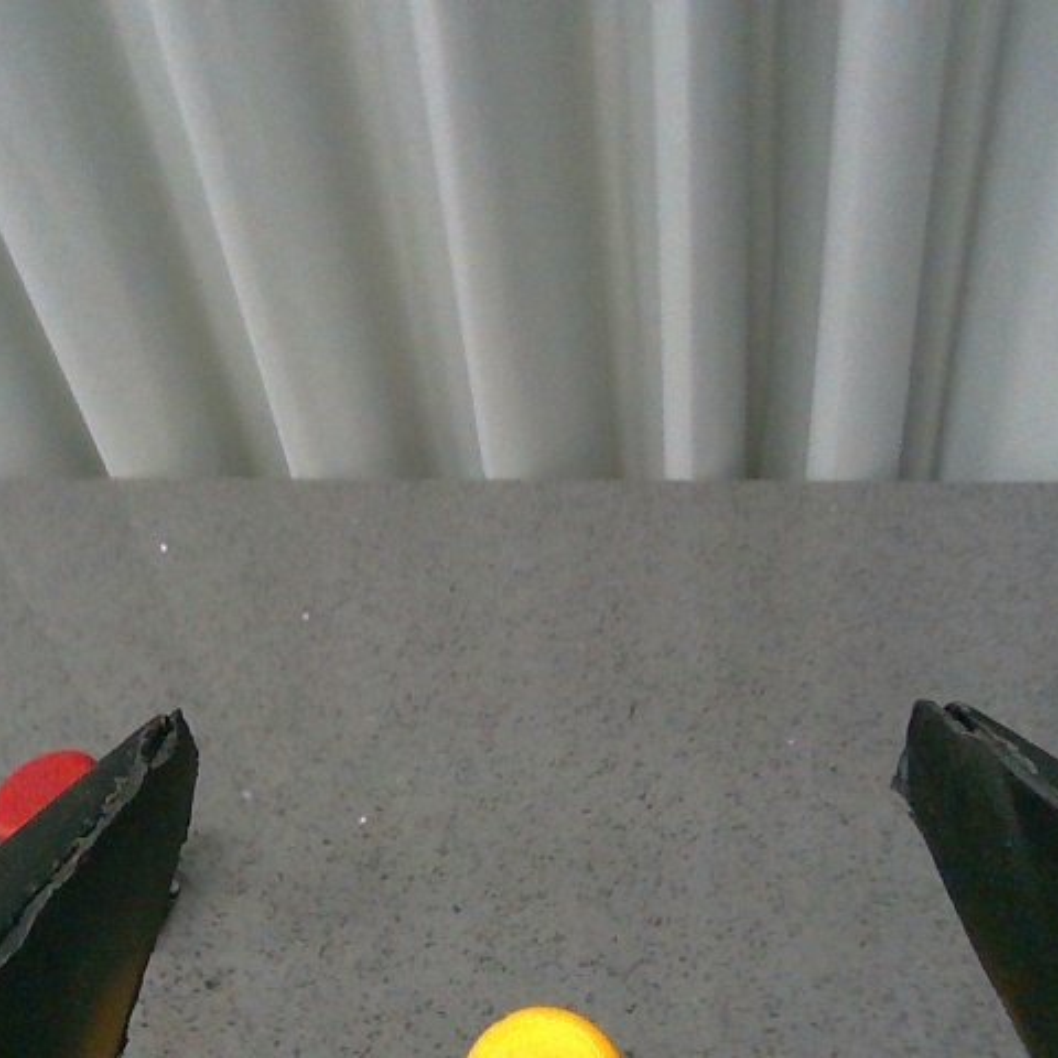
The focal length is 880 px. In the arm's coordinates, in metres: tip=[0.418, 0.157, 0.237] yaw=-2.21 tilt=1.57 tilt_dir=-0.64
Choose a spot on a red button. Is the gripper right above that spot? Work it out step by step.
Red button: at (49, 772)
Going straight down, the gripper lands: below the image
Offset right in the image ~ -0.175 m
Offset up in the image ~ 0.145 m
Image right, in the arm's axes = (cos(yaw), sin(yaw)) = (cos(-2.21), sin(-2.21)) = (-0.597, -0.803)
Image up, in the arm's axes = (-sin(yaw), cos(yaw)) = (0.803, -0.597)
Move = offset right * image right + offset up * image up = -0.175 * (-0.597, -0.803) + 0.145 * (0.803, -0.597) = (0.221, 0.054) m
Target = tip + move = (0.418, 0.157) + (0.221, 0.054) = (0.639, 0.211) m
Length of the move = sqrt(0.221**2 + 0.054**2) = 0.228 m
Lined up (within 0.02 m)? 0.228 >= 0.02, so no
